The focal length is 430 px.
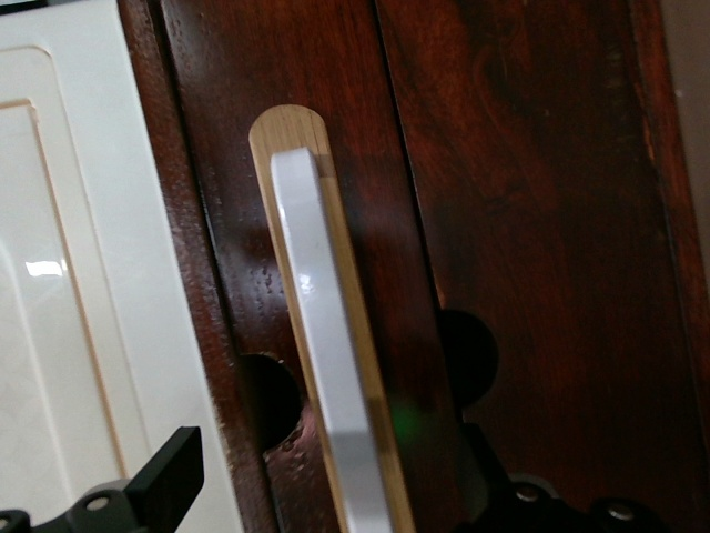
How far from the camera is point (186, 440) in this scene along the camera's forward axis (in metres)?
0.133

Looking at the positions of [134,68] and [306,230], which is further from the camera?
[134,68]

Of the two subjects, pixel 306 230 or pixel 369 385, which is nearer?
pixel 306 230

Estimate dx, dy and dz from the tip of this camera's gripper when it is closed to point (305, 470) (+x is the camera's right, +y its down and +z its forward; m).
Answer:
(-0.009, 0.026, 0.007)

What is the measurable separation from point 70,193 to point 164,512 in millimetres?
118

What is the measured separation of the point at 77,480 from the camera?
0.554 feet

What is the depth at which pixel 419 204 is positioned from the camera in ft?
0.535

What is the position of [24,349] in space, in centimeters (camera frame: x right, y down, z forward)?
(-12.8, 2.9, 16.5)

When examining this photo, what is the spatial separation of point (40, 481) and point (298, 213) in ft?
0.495

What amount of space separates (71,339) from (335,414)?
0.109 metres

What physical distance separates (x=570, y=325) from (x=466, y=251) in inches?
2.04

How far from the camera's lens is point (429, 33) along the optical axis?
0.159m

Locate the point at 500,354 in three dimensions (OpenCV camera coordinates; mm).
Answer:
(56, 32, 169)

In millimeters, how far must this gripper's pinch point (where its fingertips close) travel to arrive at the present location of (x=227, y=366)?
41

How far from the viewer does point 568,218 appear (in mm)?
166

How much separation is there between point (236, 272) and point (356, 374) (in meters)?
0.063

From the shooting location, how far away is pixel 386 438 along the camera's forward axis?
0.509ft

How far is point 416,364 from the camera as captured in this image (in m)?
0.167

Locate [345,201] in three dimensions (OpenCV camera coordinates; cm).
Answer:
(-0.5, -2.7, 16.2)

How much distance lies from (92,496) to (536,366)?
151 mm

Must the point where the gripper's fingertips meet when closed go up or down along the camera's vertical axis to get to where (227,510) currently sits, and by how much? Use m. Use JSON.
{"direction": "down", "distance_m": 0.042}

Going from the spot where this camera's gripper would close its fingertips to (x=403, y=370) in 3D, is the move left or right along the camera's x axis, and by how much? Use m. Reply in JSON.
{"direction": "right", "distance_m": 0.030}

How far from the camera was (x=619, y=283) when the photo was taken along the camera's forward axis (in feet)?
0.555

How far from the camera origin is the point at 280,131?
0.156m
